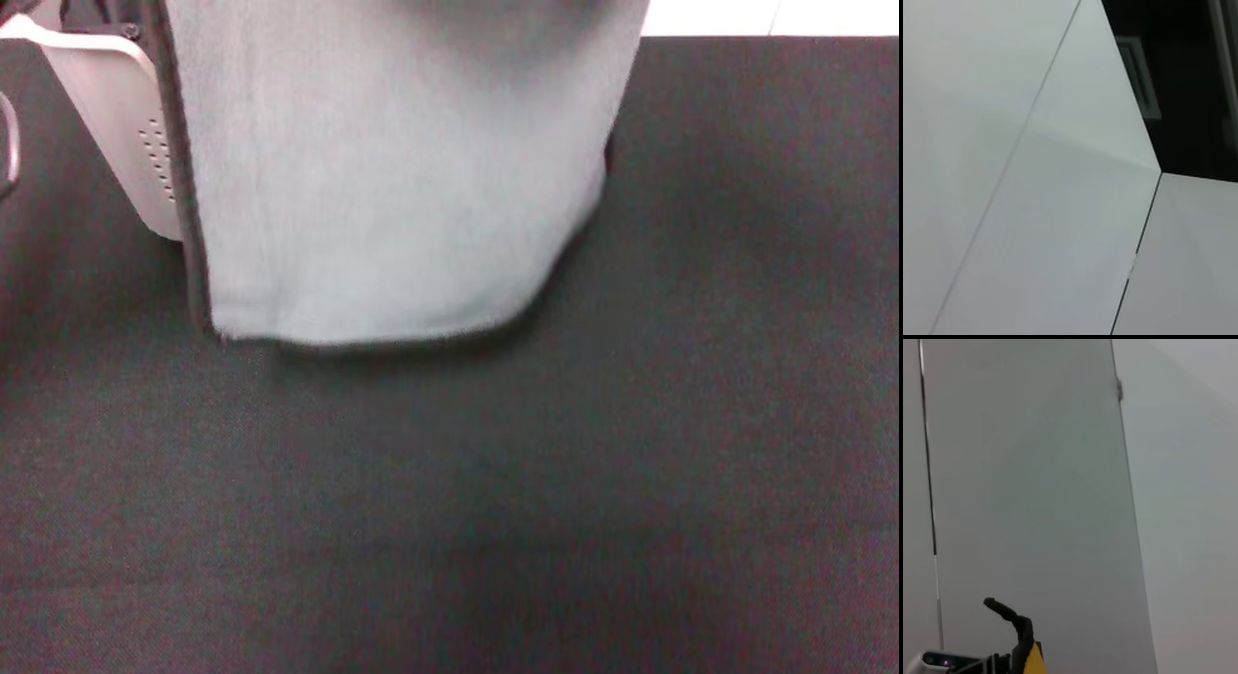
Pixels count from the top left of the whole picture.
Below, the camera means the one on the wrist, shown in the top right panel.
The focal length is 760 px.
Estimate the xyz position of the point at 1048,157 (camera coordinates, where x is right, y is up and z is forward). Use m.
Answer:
(-0.023, 0.010, 0.777)

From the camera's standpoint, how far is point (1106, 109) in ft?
2.971

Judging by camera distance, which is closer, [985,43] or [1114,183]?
[985,43]

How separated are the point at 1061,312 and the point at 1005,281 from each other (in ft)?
0.462

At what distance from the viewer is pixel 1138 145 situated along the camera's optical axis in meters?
1.014

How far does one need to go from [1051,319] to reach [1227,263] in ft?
1.009

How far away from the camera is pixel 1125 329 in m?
0.976

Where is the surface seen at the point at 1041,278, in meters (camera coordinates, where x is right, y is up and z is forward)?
(-0.030, -0.116, 0.792)

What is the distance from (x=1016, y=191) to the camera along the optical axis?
28.63 inches

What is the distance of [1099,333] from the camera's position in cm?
95.0

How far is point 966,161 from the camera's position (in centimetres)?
64.4

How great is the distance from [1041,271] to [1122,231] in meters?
0.222

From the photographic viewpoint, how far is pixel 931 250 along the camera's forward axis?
2.013ft

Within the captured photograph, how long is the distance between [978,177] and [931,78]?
0.112m

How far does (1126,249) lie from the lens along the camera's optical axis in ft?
3.311

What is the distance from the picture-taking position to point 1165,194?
1.109 meters

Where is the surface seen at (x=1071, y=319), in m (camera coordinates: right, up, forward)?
(0.001, -0.174, 0.871)

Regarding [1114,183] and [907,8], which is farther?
[1114,183]

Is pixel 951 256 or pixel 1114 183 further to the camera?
pixel 1114 183

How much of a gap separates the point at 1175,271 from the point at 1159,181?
0.151 m

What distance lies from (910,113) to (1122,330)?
51.0cm
